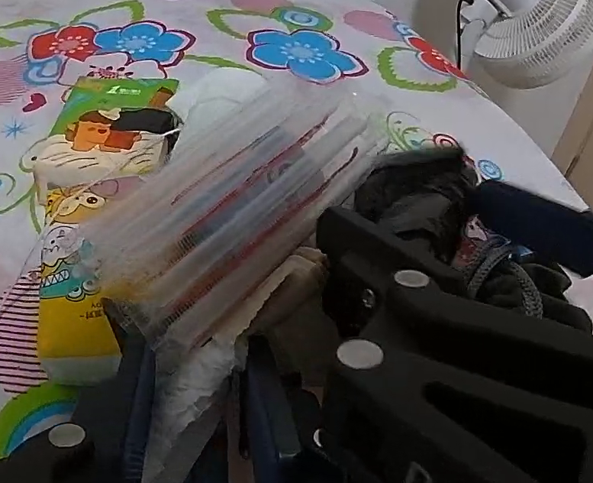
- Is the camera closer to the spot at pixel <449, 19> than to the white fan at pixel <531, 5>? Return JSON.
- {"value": false}
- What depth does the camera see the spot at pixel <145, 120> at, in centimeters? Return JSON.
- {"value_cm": 18.3}
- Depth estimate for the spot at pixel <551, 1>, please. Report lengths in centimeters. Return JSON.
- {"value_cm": 55.6}
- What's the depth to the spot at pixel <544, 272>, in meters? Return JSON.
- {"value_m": 0.151}
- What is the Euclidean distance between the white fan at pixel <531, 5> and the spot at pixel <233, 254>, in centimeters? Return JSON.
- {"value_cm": 70.1}
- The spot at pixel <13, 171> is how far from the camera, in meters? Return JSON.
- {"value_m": 0.189}
